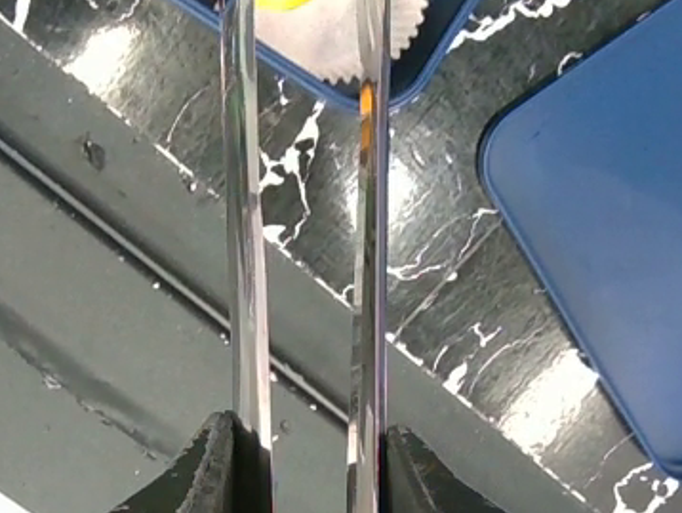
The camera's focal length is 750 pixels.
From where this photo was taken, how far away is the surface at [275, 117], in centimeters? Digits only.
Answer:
30.1
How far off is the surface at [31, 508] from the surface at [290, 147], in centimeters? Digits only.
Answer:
19.3
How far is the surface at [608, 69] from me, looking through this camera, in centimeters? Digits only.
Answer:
30.4
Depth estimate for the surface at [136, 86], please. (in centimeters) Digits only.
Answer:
29.7
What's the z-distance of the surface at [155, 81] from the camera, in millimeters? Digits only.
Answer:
297
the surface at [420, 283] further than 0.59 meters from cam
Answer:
Nope
